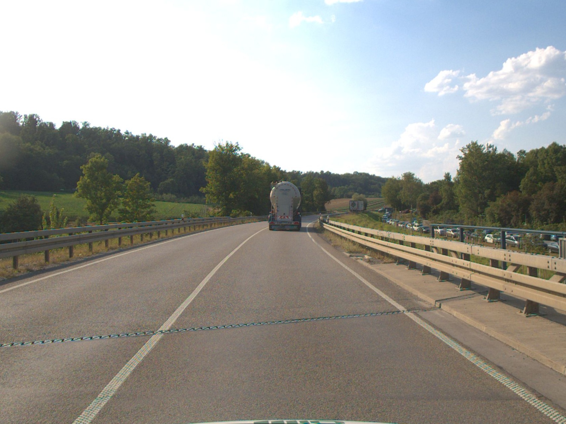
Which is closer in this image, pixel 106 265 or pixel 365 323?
pixel 365 323

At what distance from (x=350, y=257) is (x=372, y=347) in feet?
43.8

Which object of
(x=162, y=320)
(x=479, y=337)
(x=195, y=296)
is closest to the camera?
(x=479, y=337)

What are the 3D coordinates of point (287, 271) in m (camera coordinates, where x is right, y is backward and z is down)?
(0.11, -14.90, 1.48)

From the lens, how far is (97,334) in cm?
710

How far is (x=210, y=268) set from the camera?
1543 centimetres

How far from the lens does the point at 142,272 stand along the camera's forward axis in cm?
1417

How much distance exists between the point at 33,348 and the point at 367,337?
13.0ft

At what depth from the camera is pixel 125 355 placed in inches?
246

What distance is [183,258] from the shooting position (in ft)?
60.7

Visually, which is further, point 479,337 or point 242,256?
point 242,256

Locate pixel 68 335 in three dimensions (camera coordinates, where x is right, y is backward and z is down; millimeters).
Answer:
(-2670, -7052, 1473)

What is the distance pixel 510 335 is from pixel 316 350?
2.45 meters

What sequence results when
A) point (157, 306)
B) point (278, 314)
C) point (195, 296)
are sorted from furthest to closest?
point (195, 296) → point (157, 306) → point (278, 314)

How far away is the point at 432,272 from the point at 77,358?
30.6ft

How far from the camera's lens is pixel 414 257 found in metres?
13.4

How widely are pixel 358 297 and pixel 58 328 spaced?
5480mm

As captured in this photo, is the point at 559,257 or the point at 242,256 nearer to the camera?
the point at 559,257

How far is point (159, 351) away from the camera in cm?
635

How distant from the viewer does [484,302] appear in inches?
364

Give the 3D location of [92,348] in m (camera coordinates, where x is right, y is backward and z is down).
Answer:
(-2.14, -6.36, 1.46)

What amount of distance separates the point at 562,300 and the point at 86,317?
6.40 m

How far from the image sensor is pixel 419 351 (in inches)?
256
